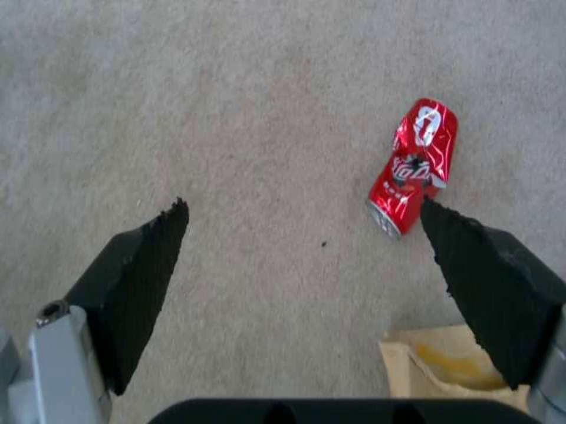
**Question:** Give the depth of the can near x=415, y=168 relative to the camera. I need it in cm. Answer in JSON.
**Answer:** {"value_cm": 33.3}

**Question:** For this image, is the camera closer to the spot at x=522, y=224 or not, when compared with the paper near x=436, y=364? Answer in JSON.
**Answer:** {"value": false}

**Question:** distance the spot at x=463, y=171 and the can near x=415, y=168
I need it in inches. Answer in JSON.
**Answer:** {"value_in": 3.4}

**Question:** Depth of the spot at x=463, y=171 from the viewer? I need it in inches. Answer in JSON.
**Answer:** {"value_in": 14.4}

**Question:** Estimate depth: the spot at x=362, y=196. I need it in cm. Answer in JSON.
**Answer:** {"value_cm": 38.0}

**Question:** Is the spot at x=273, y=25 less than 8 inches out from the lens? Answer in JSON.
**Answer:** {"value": false}

